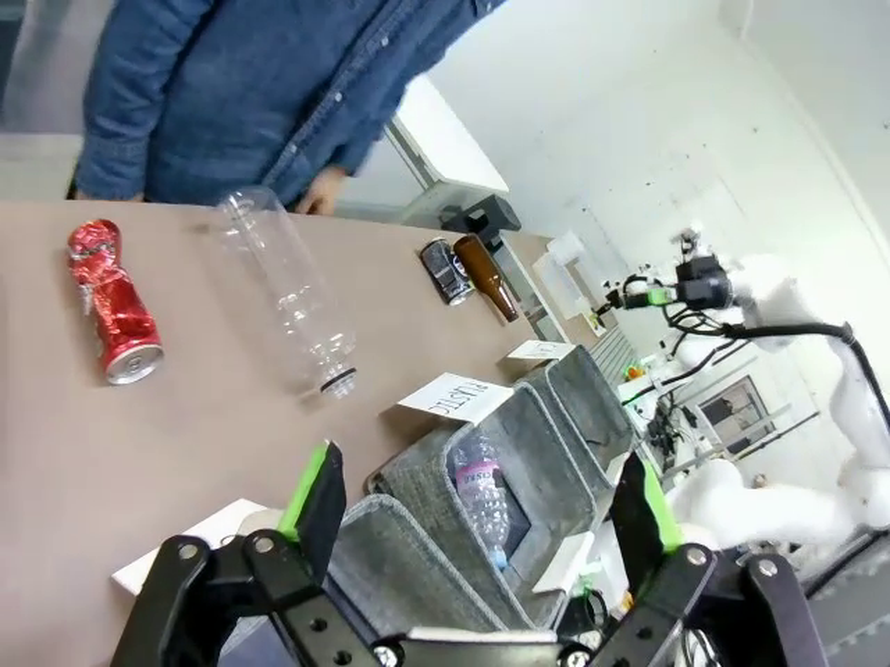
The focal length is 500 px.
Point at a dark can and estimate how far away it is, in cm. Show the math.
Position in the image: (440, 260)
Edge pixels: (430, 242), (463, 301)
Size in the image = √((463 - 430)² + (301 - 242)²) = 68 px
True size ≈ 11.6 cm
Depth = focal length × true size / size in the image = 500 × 11.6 / 68 = 85.3 cm
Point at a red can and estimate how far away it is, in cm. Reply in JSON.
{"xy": [131, 353], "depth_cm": 32.2}
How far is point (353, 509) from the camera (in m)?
0.362
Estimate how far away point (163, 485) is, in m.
0.332
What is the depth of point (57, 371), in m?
0.301
